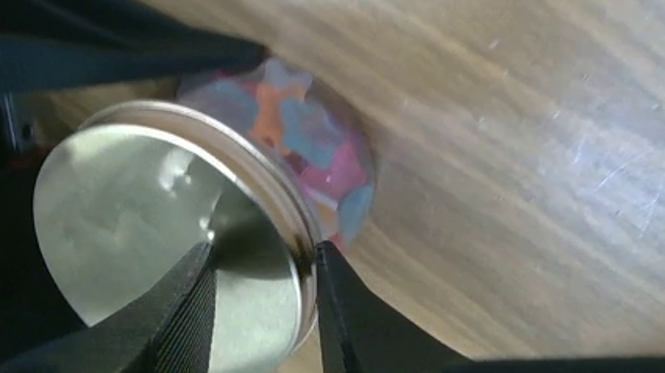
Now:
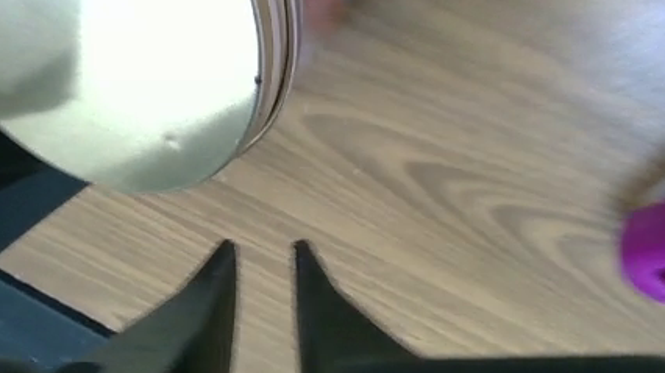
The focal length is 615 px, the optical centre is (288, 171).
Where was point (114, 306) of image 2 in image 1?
out of view
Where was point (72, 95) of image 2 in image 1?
hidden
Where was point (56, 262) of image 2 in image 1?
hidden
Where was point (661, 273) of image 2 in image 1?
out of view
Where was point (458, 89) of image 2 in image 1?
[416, 311]
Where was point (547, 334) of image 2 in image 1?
out of view
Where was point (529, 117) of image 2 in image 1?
[464, 342]
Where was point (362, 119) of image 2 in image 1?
hidden
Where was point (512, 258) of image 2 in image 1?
out of view
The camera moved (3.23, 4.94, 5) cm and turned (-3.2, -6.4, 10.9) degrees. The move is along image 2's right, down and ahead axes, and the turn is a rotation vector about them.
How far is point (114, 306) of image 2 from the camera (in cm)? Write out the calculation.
Same point in image 1: out of view, so can't triangulate
Estimated depth ~ 31.3 cm
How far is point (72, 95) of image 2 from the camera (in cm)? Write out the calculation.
Same point in image 1: hidden, so can't triangulate
Estimated depth ~ 12.7 cm
